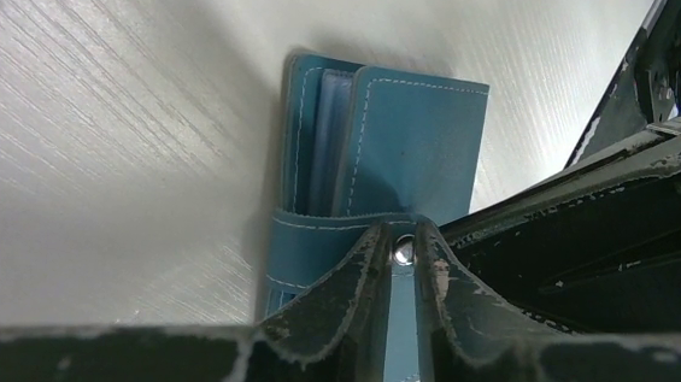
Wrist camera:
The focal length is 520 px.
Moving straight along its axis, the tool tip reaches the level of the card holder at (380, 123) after 2 centimetres.
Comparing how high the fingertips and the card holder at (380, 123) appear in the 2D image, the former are lower.
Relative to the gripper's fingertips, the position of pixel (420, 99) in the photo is higher.
